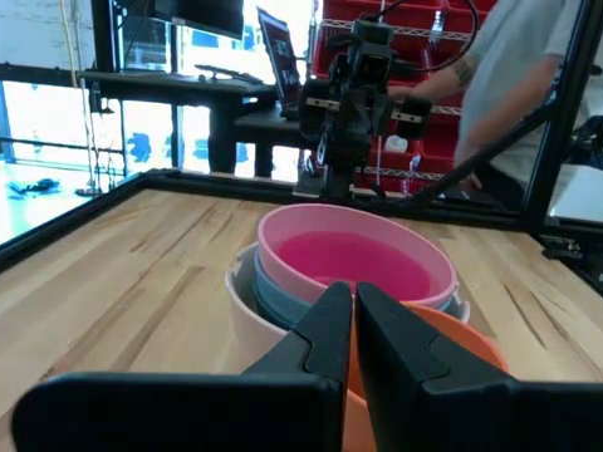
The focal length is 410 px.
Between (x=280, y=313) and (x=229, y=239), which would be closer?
(x=280, y=313)

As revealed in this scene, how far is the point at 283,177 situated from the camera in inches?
34.68

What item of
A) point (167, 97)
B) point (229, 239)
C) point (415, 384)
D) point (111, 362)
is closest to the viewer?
point (415, 384)

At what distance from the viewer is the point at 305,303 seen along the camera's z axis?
249 millimetres

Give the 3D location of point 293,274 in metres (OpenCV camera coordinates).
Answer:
(-0.005, 0.030, 0.251)

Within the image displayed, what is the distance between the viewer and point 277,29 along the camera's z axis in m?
1.205

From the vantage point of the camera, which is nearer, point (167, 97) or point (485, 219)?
point (485, 219)

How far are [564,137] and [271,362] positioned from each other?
0.801m

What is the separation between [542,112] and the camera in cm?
68.9

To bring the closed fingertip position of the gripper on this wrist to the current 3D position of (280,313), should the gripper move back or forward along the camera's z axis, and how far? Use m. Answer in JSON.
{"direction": "forward", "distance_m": 0.157}

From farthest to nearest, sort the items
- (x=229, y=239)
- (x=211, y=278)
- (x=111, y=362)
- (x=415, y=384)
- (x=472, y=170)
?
1. (x=472, y=170)
2. (x=229, y=239)
3. (x=211, y=278)
4. (x=111, y=362)
5. (x=415, y=384)

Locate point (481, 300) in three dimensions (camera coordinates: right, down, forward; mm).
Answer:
(221, 92, 491)

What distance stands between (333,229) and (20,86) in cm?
388.7

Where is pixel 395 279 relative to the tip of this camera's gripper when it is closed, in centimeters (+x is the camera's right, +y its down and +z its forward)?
(6.8, 2.6, 24.3)

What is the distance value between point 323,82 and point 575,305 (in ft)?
1.469

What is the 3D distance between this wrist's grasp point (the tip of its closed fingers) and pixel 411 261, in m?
0.250

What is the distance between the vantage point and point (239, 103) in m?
1.087

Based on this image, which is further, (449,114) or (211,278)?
(449,114)

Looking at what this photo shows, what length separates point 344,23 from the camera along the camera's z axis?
1867 mm

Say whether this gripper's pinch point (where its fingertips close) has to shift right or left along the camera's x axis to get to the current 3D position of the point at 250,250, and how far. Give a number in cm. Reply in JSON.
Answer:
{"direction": "left", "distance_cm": 5.6}

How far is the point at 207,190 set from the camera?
0.780 m

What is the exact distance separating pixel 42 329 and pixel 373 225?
312 mm

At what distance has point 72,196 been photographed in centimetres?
317.7

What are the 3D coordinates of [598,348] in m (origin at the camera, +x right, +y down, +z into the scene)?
(0.314, 0.129, 0.415)

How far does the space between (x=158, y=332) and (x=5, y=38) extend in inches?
147.52

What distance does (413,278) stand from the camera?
33.7cm

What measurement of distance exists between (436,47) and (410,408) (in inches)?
89.26
